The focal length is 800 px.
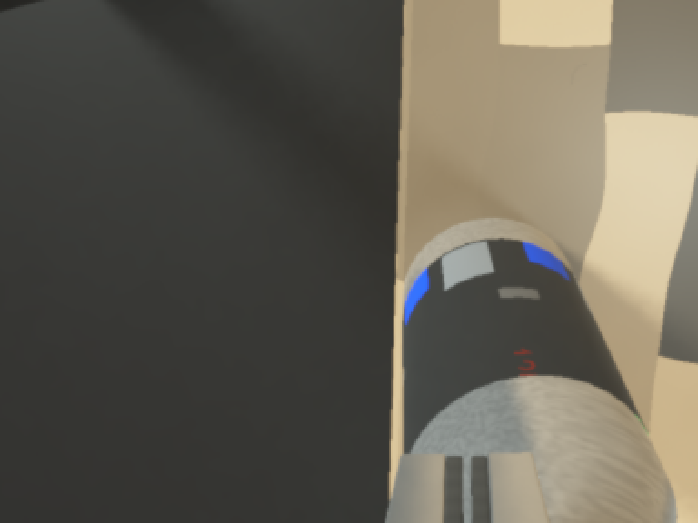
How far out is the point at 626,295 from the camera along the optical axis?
23.2 centimetres

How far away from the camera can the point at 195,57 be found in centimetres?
102.8

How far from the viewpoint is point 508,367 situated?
15.5cm

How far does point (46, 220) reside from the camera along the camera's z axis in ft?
3.73

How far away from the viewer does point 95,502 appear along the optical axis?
4.374 feet

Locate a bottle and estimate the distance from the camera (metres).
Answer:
(553,400), 0.143 metres

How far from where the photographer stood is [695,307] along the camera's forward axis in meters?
0.23
